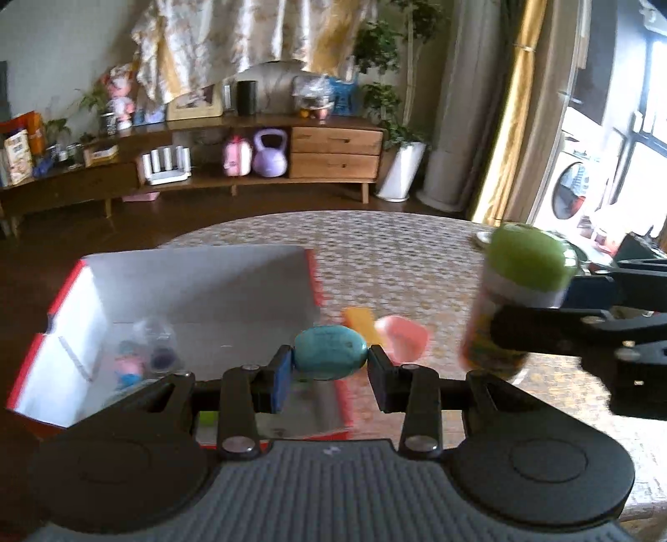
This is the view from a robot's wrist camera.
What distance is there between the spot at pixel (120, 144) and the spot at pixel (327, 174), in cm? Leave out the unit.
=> 121.1
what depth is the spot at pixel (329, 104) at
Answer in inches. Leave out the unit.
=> 61.6
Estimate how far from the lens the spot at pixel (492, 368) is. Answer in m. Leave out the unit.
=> 0.133
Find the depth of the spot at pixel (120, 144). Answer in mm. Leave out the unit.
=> 1333
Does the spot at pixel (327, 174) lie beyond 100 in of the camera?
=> no
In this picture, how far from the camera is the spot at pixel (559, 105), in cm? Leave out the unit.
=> 119.8
